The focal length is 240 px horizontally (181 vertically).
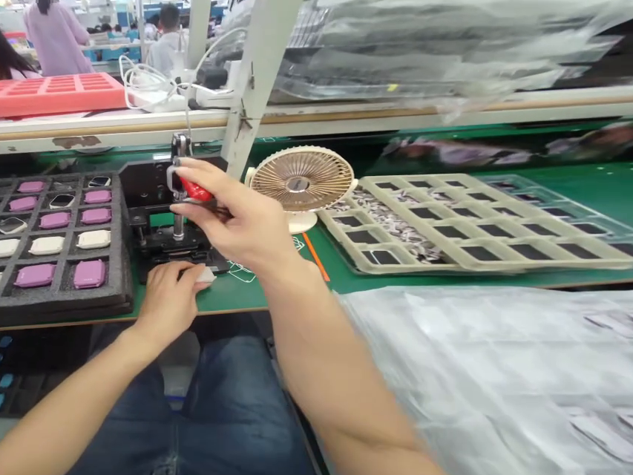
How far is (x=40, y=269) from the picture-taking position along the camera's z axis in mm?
178

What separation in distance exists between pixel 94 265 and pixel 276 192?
38.2cm

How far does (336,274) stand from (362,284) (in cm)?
3.8

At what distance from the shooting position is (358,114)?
52.6 centimetres

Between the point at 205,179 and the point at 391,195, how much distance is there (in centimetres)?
52.4

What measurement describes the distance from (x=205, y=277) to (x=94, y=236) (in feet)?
0.64

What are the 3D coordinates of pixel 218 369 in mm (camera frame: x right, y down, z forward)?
(-168, 364, 497)

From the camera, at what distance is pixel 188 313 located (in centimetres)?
30.1

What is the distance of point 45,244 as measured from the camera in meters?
0.20

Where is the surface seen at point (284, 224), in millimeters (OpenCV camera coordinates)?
(-22, -14, 247)

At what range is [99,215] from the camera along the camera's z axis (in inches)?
10.90

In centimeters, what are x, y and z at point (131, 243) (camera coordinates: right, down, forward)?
(-26.4, 2.0, 31.9)

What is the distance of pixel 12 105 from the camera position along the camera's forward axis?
19.0 cm

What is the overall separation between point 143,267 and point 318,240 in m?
0.35

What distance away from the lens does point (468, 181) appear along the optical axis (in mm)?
791

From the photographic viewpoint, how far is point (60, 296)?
169 millimetres

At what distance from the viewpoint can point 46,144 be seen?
23.0 centimetres
